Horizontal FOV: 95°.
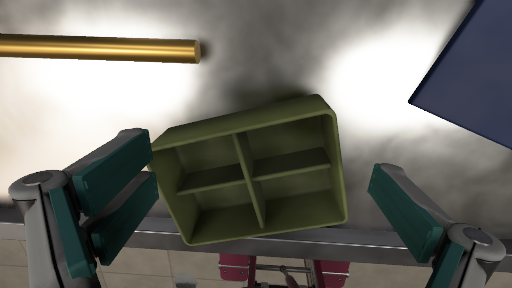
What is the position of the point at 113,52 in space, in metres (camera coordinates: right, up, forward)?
(-0.097, 0.063, 0.162)

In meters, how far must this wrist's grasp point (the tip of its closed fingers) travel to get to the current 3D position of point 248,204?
0.097

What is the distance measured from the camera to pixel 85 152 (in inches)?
8.40

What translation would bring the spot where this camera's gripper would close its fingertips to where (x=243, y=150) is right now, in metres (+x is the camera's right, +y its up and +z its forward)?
(-0.012, 0.011, 0.033)

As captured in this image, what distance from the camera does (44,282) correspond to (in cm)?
5.0

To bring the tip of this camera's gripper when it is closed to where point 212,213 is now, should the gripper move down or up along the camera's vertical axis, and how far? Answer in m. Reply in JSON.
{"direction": "down", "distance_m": 0.050}

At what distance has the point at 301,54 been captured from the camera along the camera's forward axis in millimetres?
170

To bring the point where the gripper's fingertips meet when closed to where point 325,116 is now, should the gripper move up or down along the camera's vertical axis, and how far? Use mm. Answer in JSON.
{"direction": "up", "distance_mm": 34}

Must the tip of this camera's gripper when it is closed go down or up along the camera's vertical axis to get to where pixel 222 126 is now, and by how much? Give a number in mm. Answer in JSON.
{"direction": "up", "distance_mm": 27}

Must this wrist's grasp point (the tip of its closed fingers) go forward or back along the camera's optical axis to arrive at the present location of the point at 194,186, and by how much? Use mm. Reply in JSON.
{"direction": "forward", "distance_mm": 52}

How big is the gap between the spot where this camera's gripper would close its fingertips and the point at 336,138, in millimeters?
53

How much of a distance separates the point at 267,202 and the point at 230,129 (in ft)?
0.308

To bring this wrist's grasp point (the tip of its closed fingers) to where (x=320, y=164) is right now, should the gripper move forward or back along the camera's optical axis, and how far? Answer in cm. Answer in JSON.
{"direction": "forward", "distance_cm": 3.6}

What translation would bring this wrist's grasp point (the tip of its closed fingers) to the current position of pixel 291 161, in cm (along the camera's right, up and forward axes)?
(2.4, 0.2, 5.0)

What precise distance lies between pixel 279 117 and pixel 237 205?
11.0 cm

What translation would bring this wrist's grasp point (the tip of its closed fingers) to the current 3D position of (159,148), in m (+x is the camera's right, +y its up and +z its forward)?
(-0.067, 0.012, 0.025)

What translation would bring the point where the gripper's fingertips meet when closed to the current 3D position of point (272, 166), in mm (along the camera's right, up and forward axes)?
(10, -2, 50)

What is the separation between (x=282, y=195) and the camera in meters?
0.216

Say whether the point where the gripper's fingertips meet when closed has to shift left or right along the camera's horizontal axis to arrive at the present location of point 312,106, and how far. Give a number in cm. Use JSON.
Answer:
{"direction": "right", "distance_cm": 3.3}

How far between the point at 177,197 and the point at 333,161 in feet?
0.407
